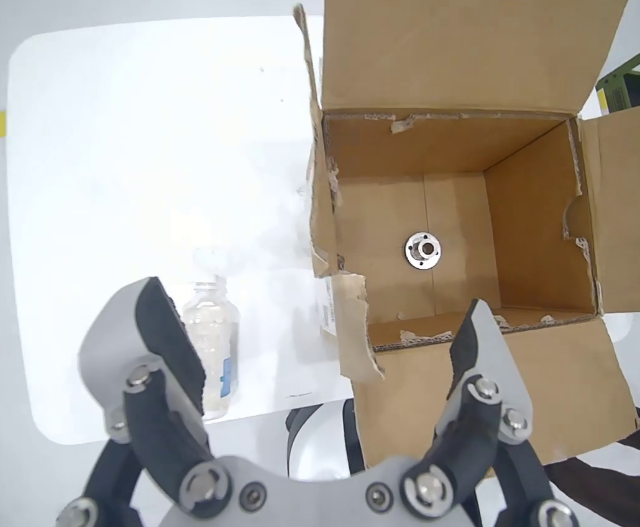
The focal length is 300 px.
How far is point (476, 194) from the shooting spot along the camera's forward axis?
1.596 feet

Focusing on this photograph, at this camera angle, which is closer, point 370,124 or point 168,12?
point 370,124

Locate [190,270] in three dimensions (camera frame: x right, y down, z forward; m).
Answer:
(-0.175, 0.009, 0.398)

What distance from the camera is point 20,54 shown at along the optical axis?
15.72 inches

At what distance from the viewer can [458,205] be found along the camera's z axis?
47.9 centimetres

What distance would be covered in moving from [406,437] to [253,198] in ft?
1.11

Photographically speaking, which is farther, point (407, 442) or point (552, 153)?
point (552, 153)

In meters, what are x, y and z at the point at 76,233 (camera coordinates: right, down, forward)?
(-0.325, -0.042, 0.386)

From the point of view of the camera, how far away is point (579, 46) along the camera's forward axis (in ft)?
0.86

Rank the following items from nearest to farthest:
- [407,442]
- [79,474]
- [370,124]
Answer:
[407,442] < [370,124] < [79,474]

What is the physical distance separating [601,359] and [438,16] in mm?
348

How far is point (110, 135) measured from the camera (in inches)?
15.76

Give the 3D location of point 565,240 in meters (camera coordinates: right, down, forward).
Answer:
(0.311, -0.030, 0.367)

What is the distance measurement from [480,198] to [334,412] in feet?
1.94

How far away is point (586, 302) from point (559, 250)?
0.242 feet

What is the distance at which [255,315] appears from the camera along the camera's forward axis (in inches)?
16.43

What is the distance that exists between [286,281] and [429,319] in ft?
0.69

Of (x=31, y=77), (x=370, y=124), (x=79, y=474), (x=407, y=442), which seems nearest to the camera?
(x=407, y=442)

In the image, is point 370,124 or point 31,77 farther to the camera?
point 31,77

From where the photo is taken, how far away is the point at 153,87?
1.362 ft

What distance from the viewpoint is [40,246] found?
380 mm

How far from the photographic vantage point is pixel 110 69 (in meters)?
0.41

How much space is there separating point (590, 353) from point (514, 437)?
0.980 ft
